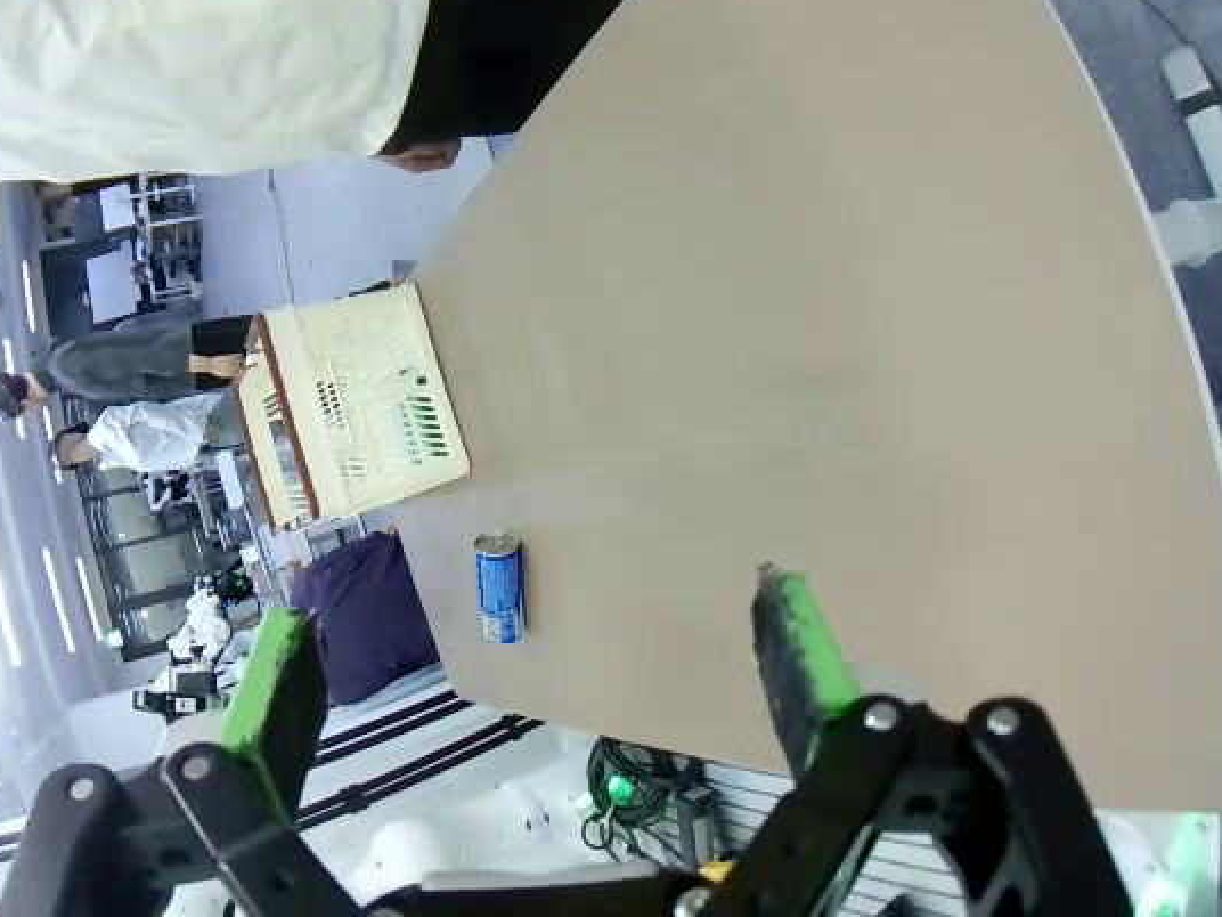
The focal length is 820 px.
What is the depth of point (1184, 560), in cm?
30.4
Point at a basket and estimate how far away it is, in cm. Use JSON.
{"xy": [349, 425], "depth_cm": 95.3}
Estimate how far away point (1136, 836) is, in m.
0.428
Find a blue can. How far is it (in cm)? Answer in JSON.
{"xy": [500, 553], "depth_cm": 90.6}
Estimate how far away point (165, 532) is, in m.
6.725
